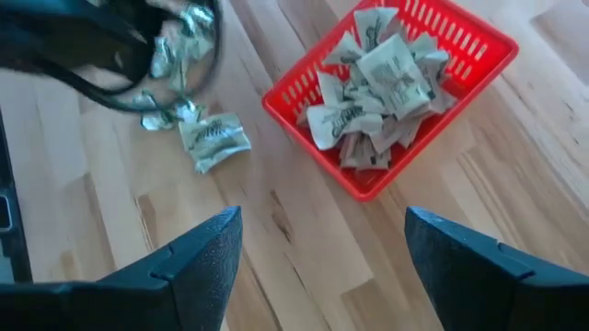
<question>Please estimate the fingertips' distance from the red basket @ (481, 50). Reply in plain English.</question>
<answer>7.8 in.</answer>
